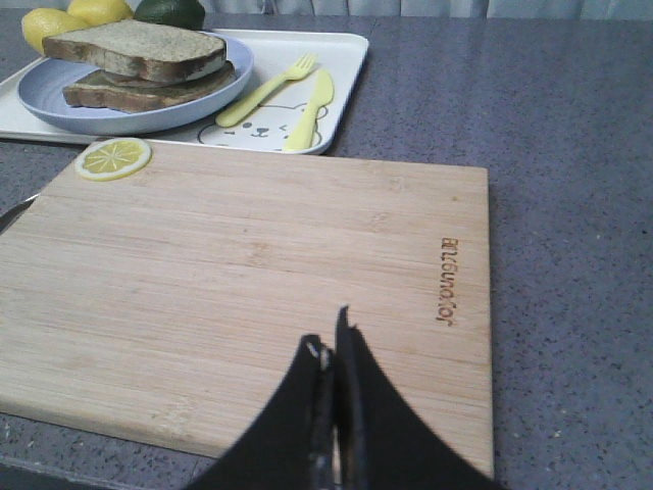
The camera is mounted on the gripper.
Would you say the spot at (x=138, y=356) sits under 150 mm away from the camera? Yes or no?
no

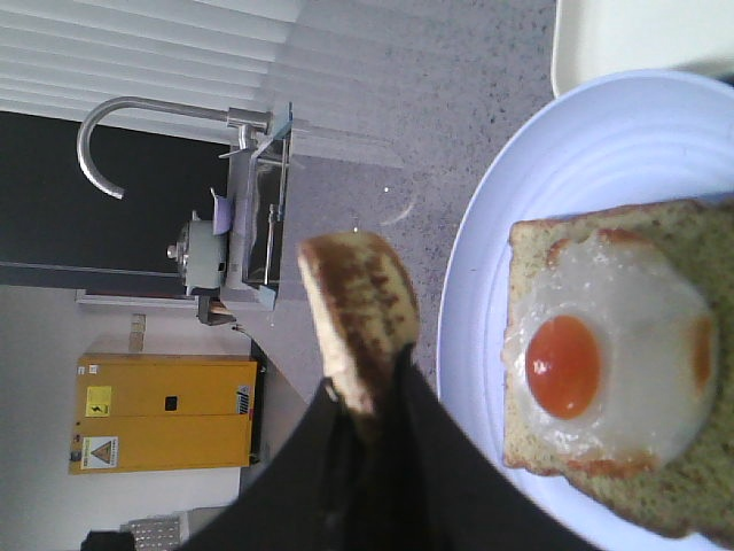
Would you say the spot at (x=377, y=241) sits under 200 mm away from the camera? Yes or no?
yes

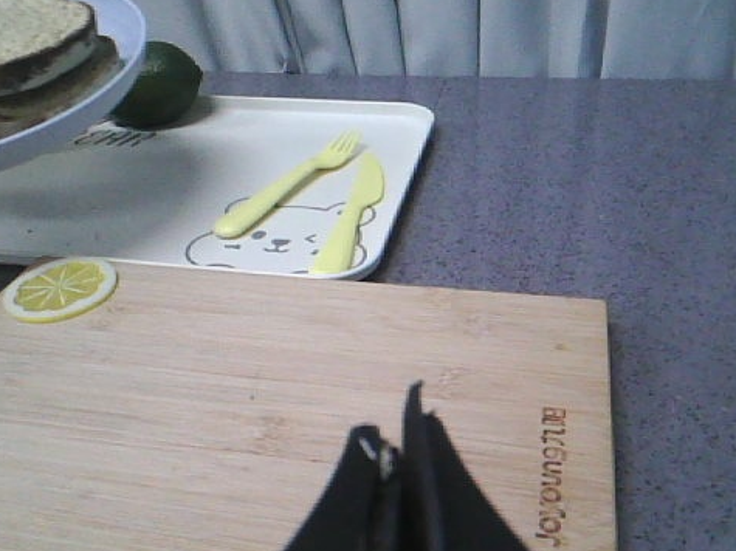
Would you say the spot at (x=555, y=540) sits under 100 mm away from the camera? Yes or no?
no

